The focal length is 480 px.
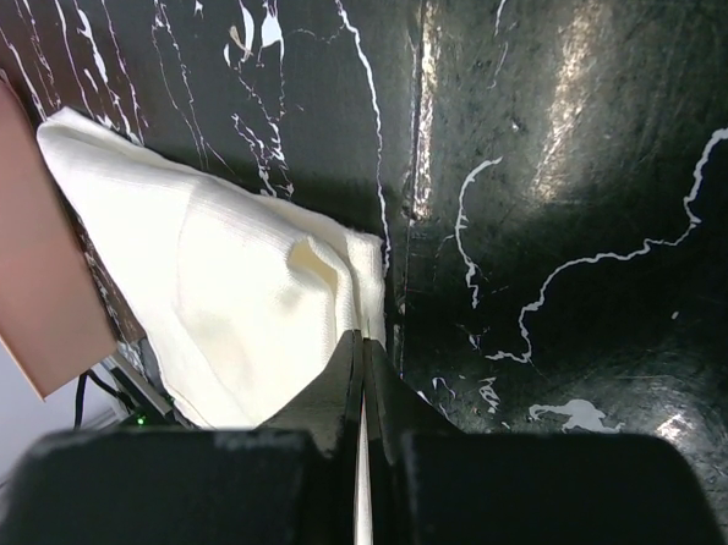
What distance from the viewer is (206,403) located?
1.053 ft

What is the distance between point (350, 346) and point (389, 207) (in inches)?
1.52

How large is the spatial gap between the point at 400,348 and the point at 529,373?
0.045 metres

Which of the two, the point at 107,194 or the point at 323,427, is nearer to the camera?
the point at 323,427

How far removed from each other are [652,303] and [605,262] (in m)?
0.011

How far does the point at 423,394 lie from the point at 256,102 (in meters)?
0.101

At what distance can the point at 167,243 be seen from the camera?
216mm

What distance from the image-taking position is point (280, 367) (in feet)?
0.659

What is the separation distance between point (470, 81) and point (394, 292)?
65mm

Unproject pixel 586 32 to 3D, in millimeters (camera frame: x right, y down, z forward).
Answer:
(36, -38, 76)

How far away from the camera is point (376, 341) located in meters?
0.133

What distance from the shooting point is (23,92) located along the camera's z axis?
1.031ft

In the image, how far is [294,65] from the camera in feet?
0.416

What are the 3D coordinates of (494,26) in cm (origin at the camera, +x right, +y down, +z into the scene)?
(2.3, -4.4, 8.6)

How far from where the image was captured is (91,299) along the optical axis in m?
0.446

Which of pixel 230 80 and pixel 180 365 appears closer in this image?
pixel 230 80

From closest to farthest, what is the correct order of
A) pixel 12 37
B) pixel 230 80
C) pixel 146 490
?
pixel 146 490, pixel 230 80, pixel 12 37

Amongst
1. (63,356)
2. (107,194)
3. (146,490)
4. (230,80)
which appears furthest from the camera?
(63,356)

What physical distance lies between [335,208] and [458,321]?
0.049 m

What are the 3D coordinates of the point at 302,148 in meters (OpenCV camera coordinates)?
(-0.018, -0.036, 0.140)

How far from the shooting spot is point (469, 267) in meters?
0.116

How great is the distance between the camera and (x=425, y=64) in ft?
0.326

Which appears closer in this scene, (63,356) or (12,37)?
(12,37)
